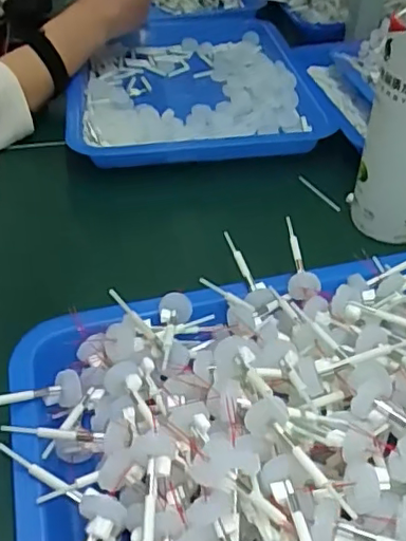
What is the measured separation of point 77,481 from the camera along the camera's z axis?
31.0cm

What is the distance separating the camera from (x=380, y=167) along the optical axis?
47.3 centimetres

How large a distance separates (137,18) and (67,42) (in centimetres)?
11.0

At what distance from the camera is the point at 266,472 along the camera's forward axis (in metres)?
0.28

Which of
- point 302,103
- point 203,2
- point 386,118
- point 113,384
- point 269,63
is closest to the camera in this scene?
point 113,384

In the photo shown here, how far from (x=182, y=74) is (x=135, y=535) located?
59.3 cm

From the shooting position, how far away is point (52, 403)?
1.172 feet

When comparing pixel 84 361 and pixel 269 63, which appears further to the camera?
pixel 269 63

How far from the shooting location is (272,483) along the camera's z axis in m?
0.28

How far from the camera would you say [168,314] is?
38.8 cm

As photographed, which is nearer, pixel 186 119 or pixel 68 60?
pixel 186 119

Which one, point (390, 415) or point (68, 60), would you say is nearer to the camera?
point (390, 415)

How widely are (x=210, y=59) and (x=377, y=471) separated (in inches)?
24.30

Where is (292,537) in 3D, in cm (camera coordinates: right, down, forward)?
(4.0, 11.8, 27.3)

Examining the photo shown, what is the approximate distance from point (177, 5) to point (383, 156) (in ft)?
2.02

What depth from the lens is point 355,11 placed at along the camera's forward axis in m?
0.76

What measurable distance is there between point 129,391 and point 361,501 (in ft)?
0.46

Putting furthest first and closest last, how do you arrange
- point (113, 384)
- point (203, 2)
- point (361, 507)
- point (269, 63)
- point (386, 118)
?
point (203, 2) > point (269, 63) > point (386, 118) > point (113, 384) > point (361, 507)

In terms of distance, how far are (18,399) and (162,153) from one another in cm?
29.6

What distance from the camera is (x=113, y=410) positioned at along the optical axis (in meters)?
0.35

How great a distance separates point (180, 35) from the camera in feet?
2.63

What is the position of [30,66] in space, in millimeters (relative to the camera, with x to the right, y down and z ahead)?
(-180, -213, 638)

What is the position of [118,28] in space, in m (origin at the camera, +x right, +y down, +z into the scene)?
(-0.103, -0.299, 0.749)
